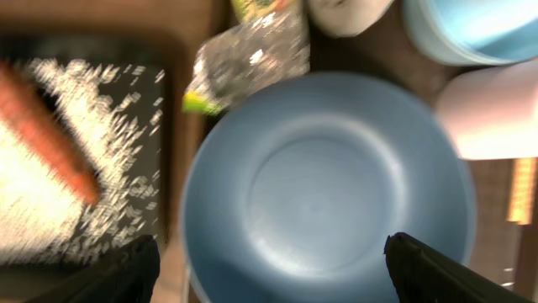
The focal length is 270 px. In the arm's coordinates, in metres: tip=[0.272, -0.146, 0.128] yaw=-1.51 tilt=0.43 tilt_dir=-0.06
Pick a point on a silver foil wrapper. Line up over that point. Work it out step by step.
Silver foil wrapper: at (256, 55)
Spot straight below the gripper: (260, 188)
Offset right in the picture ≈ -0.005 m
Offset up in the picture ≈ 0.104 m
Picture right, in the arm's axes = (cos(yaw), sin(yaw)) = (cos(-1.51), sin(-1.51)) = (0.061, -0.998)
Picture up, in the arm's axes = (-sin(yaw), cos(yaw)) = (0.998, 0.061)
Move = offset right · picture right + offset up · picture up = -0.005 · (0.061, -0.998) + 0.104 · (0.998, 0.061) = (0.103, 0.011) m
New position = tip + move = (0.272, -0.146) + (0.103, 0.011) = (0.375, -0.135) m
Distance to move = √(0.103² + 0.011²) = 0.104 m
Lined up before moving (within 0.02 m)? 0.104 ≥ 0.02, so no
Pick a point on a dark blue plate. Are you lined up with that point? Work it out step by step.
Dark blue plate: at (328, 171)
Spot straight below the gripper: (260, 188)
Offset right in the picture ≈ 0.056 m
Offset up in the picture ≈ 0.015 m
Picture right, in the arm's axes = (cos(yaw), sin(yaw)) = (cos(-1.51), sin(-1.51)) = (0.061, -0.998)
Picture up, in the arm's axes = (-sin(yaw), cos(yaw)) = (0.998, 0.061)
Move = offset right · picture right + offset up · picture up = 0.056 · (0.061, -0.998) + 0.015 · (0.998, 0.061) = (0.018, -0.055) m
New position = tip + move = (0.272, -0.146) + (0.018, -0.055) = (0.290, -0.201) m
Distance to move = √(0.018² + (-0.055)²) = 0.058 m
Lined up (within 0.02 m)? 0.058 ≥ 0.02, so no
